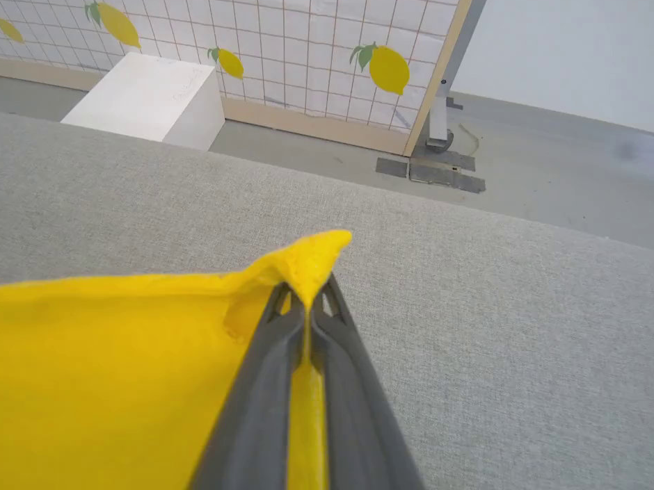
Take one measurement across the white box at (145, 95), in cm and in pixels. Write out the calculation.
Physical span ≈ 27.3 cm
Opposite edges: (95, 86), (222, 111)
Apparent span = √((222 - 95)² + (111 - 86)²) = 129 px
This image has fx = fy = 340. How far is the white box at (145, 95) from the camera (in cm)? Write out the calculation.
Distance = focal length · physical span / apparent span = 340 · 27.3 / 129 = 72.0 cm
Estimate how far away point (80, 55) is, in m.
0.824
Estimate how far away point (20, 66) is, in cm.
91.0
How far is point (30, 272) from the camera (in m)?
0.235
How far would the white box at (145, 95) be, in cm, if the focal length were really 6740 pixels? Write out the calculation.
Distance = focal length · physical span / apparent span = 6740 · 27.3 / 129 = 1426.4 cm
